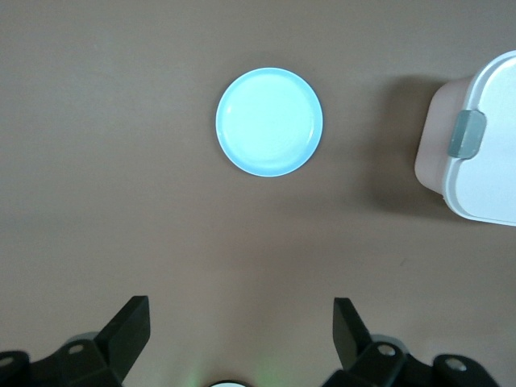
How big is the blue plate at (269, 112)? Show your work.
Actual size ≈ 18.5 cm
Opposite edges: (269, 68), (269, 176)
Apparent size = 176 − 68 = 108 px
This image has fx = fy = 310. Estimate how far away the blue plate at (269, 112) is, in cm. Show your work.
Depth = focal length × actual size ÷ apparent size = 310 × 18.5 ÷ 108 = 53.1 cm
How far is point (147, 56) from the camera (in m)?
0.526
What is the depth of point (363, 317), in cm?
67.1
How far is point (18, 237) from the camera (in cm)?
58.9
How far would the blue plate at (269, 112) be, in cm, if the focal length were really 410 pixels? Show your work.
Depth = focal length × actual size ÷ apparent size = 410 × 18.5 ÷ 108 = 70.2 cm
